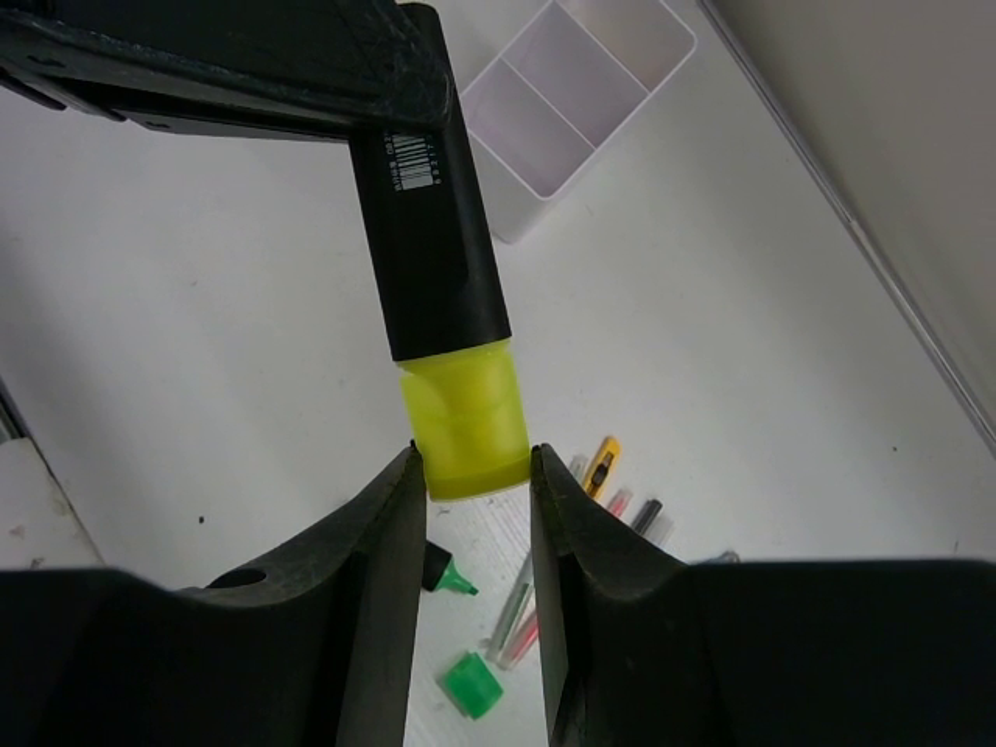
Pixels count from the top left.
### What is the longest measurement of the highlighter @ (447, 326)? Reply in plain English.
I'd guess 3.1 in.

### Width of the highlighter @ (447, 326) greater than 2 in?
No

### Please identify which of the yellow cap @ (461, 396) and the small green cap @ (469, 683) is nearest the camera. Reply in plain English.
The yellow cap is the nearer one.

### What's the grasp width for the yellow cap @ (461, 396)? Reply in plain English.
Looks like 1.0 in.

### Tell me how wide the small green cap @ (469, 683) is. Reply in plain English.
Maybe 1.1 in.

